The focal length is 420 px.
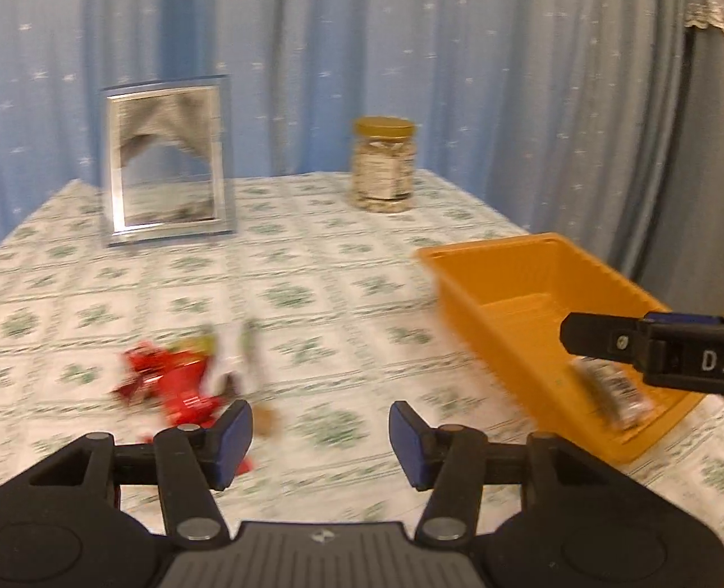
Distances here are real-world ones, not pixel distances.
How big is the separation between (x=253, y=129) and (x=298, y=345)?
54.6cm

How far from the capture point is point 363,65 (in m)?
0.79

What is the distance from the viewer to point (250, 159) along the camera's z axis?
2.533 feet

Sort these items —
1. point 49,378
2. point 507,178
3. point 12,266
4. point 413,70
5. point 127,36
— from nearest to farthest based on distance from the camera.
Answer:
point 49,378, point 12,266, point 127,36, point 413,70, point 507,178

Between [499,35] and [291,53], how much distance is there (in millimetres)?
527

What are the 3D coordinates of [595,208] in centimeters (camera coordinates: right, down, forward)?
(77.5, -28.3, 121.3)

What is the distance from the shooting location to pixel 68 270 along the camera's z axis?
16.92 inches

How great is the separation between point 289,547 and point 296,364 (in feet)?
0.96

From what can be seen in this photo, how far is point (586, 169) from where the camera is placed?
116.5 cm

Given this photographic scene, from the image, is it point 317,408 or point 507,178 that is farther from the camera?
point 507,178

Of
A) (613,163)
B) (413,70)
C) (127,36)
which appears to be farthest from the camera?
(613,163)

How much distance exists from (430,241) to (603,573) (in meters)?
0.54

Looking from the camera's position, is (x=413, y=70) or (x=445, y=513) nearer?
(x=445, y=513)

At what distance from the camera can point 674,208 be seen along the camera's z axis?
1029mm

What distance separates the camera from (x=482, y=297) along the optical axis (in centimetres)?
43.9

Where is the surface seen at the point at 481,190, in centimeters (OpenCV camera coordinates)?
(32.5, -27.9, 108.4)

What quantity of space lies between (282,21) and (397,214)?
44.2 cm

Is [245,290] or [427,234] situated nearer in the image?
[245,290]

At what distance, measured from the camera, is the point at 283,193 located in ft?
2.29

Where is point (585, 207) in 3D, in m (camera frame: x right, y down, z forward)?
(0.740, -0.287, 1.226)

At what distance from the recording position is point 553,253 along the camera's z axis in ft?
1.51

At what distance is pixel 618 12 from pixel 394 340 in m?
1.28

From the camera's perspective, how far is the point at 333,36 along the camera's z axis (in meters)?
0.75
